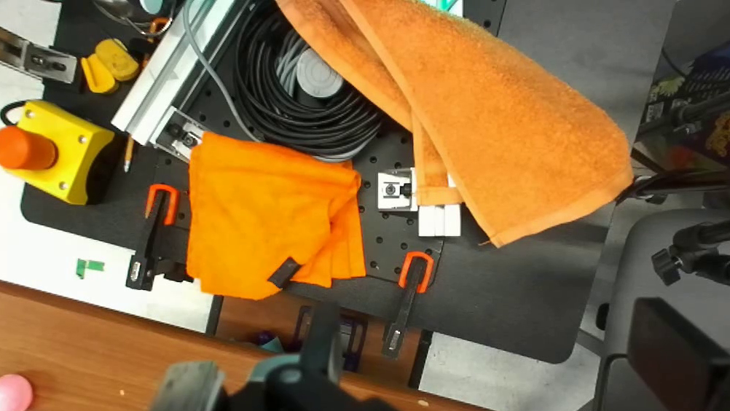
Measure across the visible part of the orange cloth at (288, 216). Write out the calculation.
Physical size ~ 16.5 cm
Edge pixels: (192, 214), (358, 218)
Size in pixels = sqrt((358 - 192)**2 + (218 - 214)**2) = 166 px
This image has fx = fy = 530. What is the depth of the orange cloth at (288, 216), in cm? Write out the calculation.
Distance from the camera = focal length * physical size / size in pixels = 530 * 16.5 / 166 = 52.7 cm
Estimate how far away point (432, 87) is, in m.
0.433
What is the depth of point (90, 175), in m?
0.528
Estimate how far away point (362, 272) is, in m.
0.536
